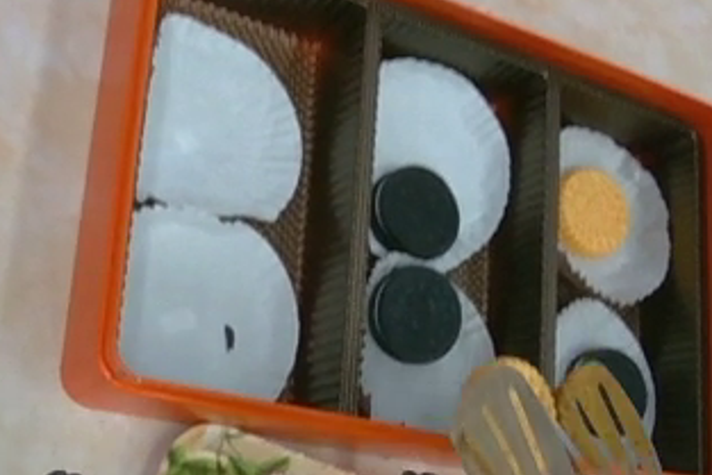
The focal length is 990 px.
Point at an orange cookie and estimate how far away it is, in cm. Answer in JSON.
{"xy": [594, 212], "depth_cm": 52.0}
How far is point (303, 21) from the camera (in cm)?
45.3
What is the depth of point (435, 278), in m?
0.462
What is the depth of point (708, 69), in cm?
60.1
